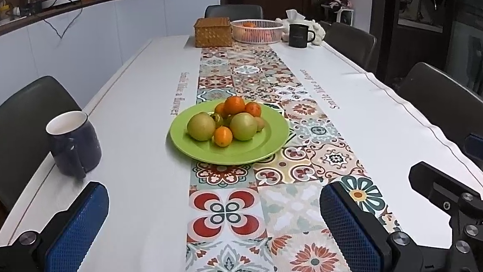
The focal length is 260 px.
the green fruit seen at (201, 126), width
Answer: 4.8 cm
How far off is the green plate seen at (274, 135) from whoever took this picture?
Answer: 45.8 cm
Which one is farther, camera-wise: the green fruit seen at (201, 126) or the dark blue mug seen at (71, 133)?
Answer: The green fruit
